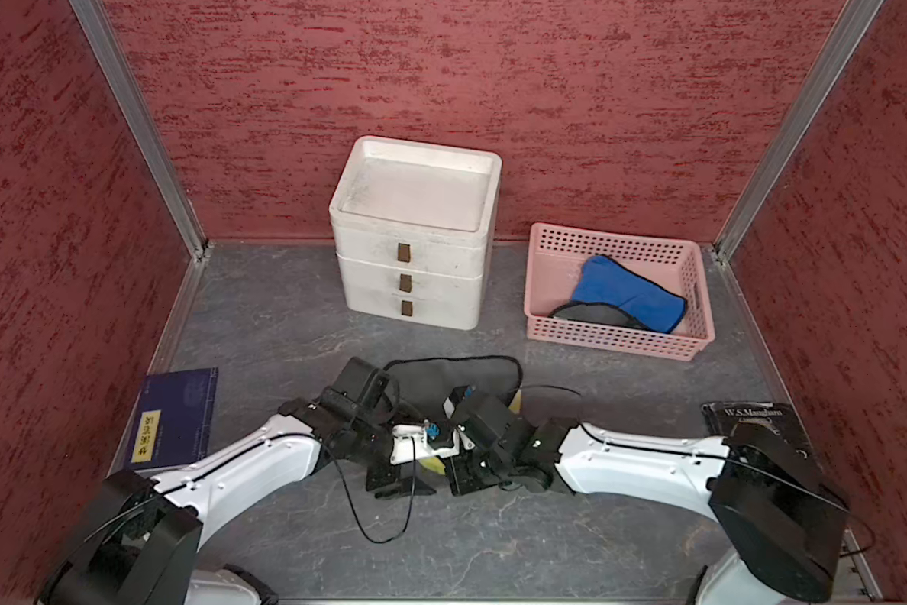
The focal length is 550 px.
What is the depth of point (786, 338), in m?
1.07
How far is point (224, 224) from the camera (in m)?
1.24
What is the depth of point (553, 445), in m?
0.63
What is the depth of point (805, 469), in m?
0.48
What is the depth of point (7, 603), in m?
0.73
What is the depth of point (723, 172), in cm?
113.0
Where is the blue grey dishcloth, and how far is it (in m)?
(607, 291), 1.141 m
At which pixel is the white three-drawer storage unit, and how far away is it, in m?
(414, 221), 0.927 m
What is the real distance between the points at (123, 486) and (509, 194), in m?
0.90
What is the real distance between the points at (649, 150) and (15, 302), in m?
1.08
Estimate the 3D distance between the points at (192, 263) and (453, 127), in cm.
67.6
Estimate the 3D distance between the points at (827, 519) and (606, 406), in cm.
51.8
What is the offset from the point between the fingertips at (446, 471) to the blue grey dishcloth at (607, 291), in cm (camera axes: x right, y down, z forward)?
33.7, -28.4, 27.5
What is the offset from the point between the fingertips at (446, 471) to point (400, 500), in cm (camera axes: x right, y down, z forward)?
-7.3, 5.0, 1.3
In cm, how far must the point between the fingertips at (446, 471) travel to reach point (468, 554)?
12.2
